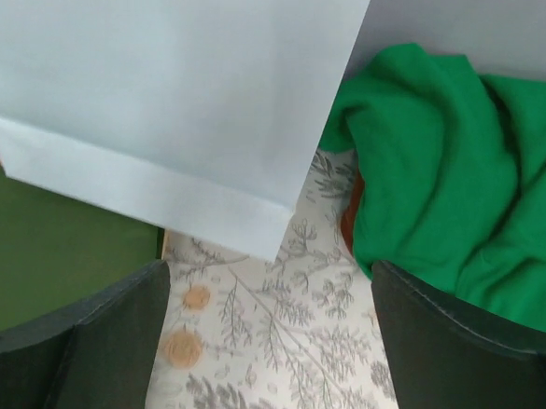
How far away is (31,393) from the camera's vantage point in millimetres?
63

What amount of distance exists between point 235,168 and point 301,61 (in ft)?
0.27

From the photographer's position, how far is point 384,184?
0.25 meters

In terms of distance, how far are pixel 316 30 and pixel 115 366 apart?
13.7cm

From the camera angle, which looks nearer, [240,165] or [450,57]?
[240,165]

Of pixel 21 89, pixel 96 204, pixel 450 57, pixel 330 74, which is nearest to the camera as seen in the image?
pixel 330 74

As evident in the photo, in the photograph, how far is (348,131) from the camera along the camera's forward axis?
286 mm

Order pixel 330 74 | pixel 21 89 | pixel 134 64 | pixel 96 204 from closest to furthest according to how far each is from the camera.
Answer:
1. pixel 330 74
2. pixel 134 64
3. pixel 21 89
4. pixel 96 204

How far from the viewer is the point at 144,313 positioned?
11.5cm

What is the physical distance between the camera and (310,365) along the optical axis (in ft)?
0.99

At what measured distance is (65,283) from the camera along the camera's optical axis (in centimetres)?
29.5

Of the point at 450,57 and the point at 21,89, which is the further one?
the point at 450,57

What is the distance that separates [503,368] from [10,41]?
244mm

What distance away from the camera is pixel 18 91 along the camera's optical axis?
231mm

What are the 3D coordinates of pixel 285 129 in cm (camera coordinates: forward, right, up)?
(20.1, 0.6, 3.8)

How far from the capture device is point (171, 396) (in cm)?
29.2

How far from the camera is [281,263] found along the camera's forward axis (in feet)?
1.06

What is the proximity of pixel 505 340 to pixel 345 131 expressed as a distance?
23.1 cm

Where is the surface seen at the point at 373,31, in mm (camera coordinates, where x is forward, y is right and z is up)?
(291, 73, 126)

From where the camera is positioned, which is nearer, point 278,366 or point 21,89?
point 21,89

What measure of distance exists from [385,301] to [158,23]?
0.15m

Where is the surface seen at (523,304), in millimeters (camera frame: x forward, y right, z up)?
(227, 144, -58)

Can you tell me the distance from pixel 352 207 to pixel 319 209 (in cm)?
4.1
